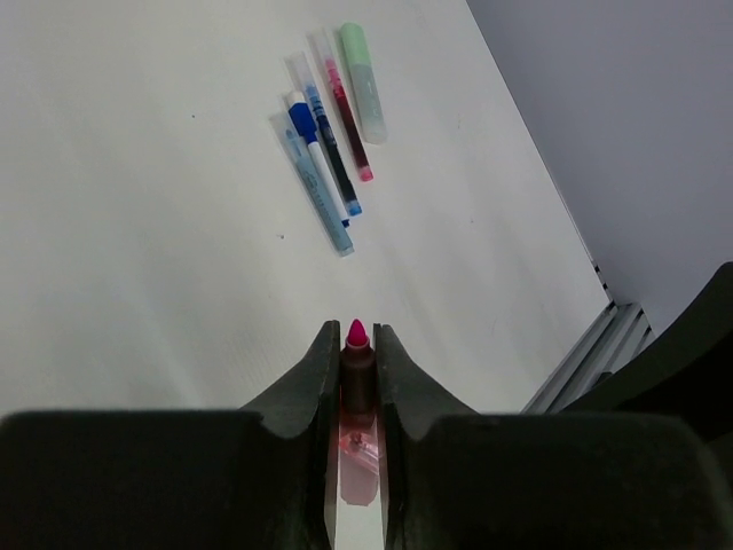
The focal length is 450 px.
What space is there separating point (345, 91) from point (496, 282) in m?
0.242

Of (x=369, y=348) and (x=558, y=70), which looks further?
(x=558, y=70)

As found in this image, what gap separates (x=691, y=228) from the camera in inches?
24.87

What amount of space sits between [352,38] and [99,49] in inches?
8.75

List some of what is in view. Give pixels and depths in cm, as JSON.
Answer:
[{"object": "pink pen", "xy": [357, 376], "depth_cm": 12.2}]

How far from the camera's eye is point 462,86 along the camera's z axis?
21.58 inches

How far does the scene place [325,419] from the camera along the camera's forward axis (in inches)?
3.09

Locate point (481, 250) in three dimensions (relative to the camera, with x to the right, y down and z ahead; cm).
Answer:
(11.9, -3.0, 46.8)

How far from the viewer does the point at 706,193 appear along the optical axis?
606 millimetres

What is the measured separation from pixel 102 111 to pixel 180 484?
0.290 metres

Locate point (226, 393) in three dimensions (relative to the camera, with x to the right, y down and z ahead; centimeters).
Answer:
(-8.1, 6.6, 25.5)

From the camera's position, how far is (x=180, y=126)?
0.942ft

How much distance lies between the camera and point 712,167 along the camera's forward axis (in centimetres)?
59.3

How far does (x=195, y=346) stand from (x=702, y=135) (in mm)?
679

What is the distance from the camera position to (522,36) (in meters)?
0.688

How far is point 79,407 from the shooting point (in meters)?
0.209

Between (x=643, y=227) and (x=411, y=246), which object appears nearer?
(x=411, y=246)

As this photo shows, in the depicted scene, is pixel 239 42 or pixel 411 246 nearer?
pixel 239 42
